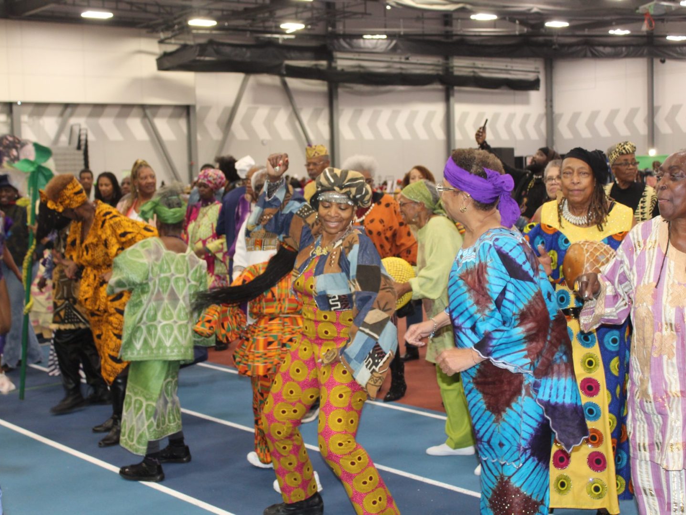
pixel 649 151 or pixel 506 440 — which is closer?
pixel 506 440

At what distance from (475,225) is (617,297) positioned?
2.09 feet

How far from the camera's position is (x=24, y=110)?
1934cm

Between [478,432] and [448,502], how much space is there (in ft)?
5.23

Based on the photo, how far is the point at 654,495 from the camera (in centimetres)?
326

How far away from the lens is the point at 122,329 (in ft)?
19.1

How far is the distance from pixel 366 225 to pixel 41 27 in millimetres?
14820

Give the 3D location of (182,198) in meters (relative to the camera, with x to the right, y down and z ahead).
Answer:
(-1.04, -0.38, 5.61)

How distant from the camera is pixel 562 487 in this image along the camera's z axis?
14.4 feet

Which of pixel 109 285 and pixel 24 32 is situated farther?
pixel 24 32

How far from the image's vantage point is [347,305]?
4102 mm

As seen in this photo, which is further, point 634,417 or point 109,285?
point 109,285

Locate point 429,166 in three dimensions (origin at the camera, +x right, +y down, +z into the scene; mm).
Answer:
(2637, -2753, 26282)

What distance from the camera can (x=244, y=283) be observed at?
4787 mm

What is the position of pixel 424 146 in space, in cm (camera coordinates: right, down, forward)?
(245, -332, 2600)

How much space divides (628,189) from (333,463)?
3191 millimetres

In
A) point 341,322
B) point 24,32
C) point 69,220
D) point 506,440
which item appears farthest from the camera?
point 24,32

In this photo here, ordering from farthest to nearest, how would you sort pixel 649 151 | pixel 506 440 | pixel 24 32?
1. pixel 649 151
2. pixel 24 32
3. pixel 506 440

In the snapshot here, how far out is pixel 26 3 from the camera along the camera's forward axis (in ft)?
58.9

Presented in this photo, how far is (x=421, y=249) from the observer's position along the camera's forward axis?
6.00 metres

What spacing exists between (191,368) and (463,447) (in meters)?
3.93

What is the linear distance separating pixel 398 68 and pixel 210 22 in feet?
19.8

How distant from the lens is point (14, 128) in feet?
62.8
